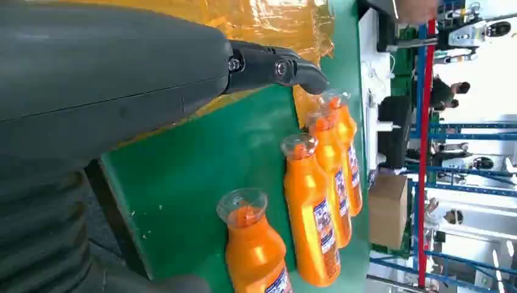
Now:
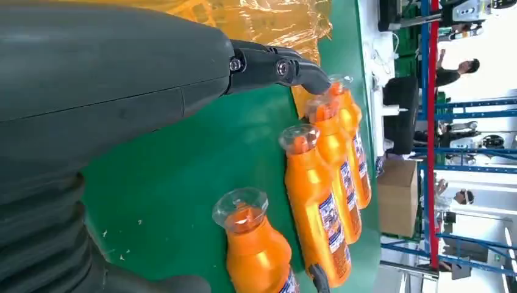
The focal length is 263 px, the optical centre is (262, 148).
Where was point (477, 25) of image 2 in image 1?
[471, 51]
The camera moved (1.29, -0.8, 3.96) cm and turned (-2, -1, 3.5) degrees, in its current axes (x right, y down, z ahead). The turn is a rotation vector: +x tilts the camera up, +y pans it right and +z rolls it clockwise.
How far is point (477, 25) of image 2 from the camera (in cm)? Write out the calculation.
Same point in image 1: (471, 51)
Lens distortion: small
With the camera's turn undone = (471, 51) rotated by (2, 1, -3.5) degrees = (475, 26)
Parallax in x = 475 - 477 = -2 px, too small to triangulate
Depth: about 362.0 cm
